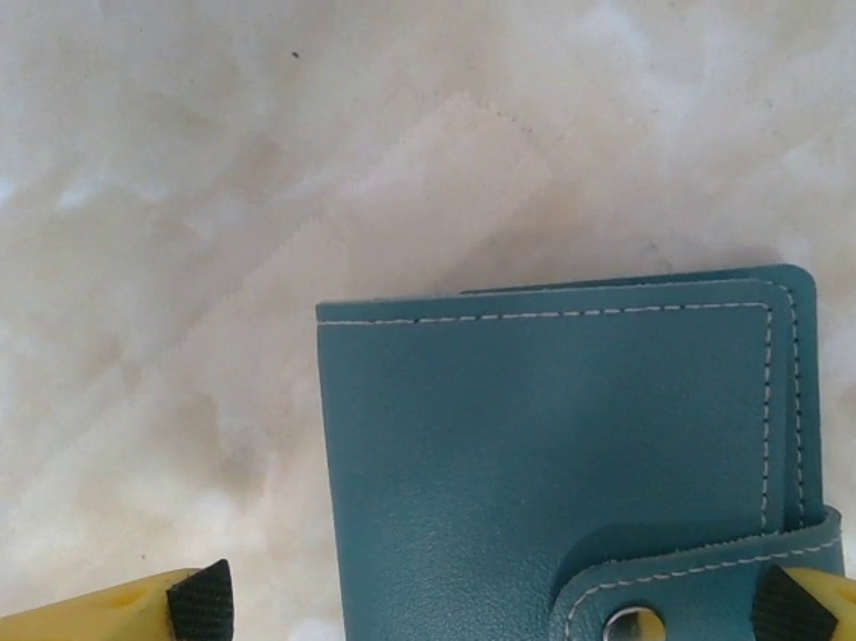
The TCP reaches the wallet after a tool-frame translation of 0.012 m right, 0.020 m up and 0.006 m forward.
